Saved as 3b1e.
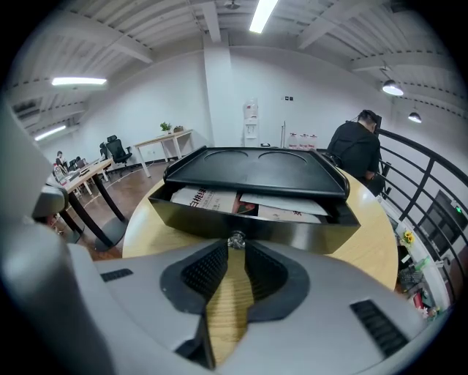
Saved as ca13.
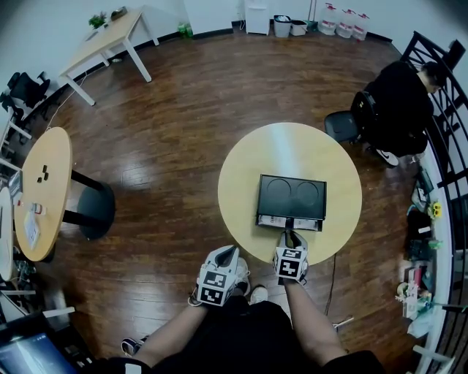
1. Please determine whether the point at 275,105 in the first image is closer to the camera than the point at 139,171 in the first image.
Yes.
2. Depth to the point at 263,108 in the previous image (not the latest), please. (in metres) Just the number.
2.20
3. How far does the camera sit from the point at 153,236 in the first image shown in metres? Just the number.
0.13
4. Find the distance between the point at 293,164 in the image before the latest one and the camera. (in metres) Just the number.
0.15
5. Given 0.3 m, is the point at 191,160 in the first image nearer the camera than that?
Yes.
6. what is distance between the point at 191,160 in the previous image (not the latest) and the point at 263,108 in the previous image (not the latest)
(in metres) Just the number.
2.74
